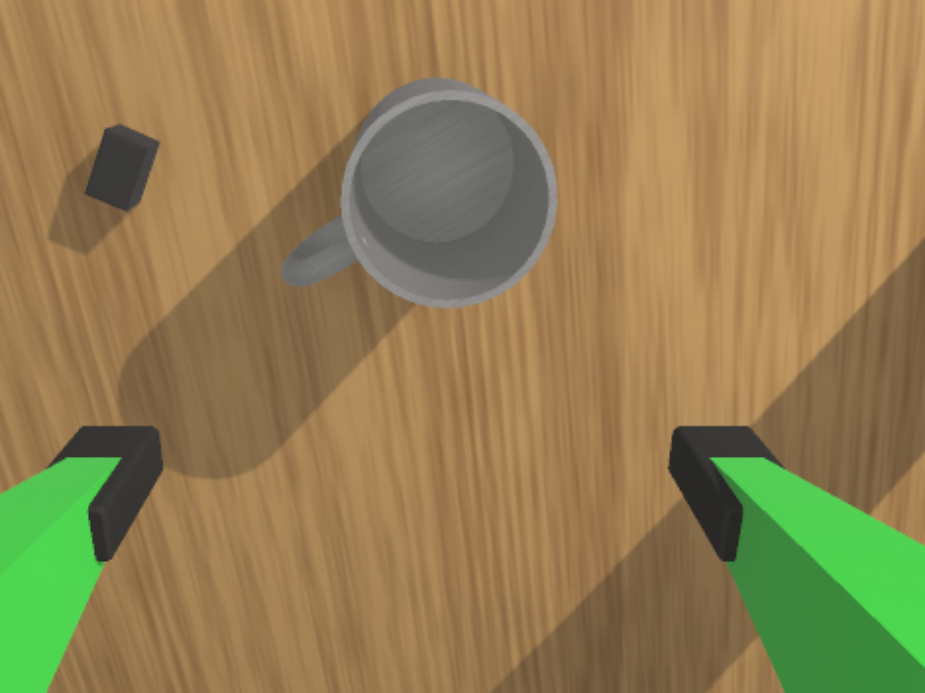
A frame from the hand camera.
<question>aligned with the mug at <438, 199> within 2 inches? Reply YES or NO.</question>
<answer>YES</answer>
<question>Find the offset of pixel <812, 142> from the fingertip point, expressed in the gripper frame. Answer in a sentence.</question>
<answer>In gripper coordinates, the offset from the fingertips to pixel <812, 142> is 7.1 inches to the right, 0.2 inches up and 11.6 inches forward.</answer>
<question>how far ahead along the gripper direction is the mug at <438, 199>
Answer in a sentence.</question>
<answer>Along the gripper's pointing direction, the mug at <438, 199> lies ahead of the fingertips by 11.3 inches.</answer>
<question>How far does the block at <122, 167> sit to either side of the jaws? Answer in a sentence.</question>
<answer>The sideways correction needed to align the end effector with the block at <122, 167> is 4.9 inches to the left.</answer>
